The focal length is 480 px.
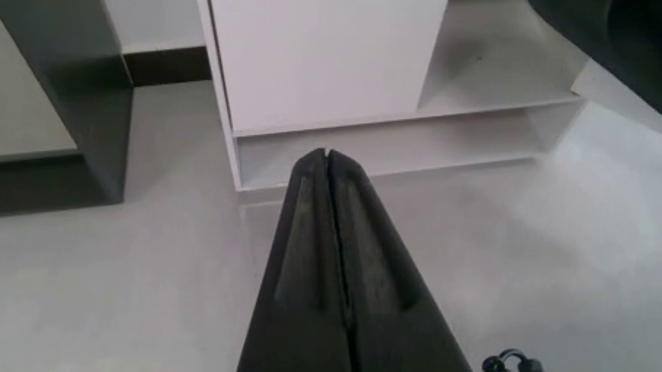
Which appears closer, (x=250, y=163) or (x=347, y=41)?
(x=347, y=41)

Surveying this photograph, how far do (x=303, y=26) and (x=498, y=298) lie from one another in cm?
37.1

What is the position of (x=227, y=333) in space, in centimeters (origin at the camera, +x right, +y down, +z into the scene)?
(-11.2, 15.9, 50.0)

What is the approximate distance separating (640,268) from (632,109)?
0.634 ft

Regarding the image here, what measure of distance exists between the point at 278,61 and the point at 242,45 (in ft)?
0.125

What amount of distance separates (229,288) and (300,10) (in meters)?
0.308

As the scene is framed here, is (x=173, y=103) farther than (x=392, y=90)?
Yes

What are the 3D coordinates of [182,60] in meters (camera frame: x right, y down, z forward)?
(-0.218, -0.184, 0.678)

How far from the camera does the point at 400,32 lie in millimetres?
435

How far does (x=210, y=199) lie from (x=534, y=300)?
0.402 meters

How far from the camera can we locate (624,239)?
0.613m

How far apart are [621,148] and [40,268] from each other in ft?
2.543

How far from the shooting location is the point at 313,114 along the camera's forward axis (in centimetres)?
50.3

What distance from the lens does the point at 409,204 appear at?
615 millimetres

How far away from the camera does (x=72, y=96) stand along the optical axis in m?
0.452

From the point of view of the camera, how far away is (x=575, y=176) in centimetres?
65.9

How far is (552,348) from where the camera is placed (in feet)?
1.734

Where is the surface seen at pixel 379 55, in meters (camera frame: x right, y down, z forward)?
(0.044, -0.123, 0.453)

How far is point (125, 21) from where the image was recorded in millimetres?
610

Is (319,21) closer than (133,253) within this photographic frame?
Yes

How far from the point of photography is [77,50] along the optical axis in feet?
1.584
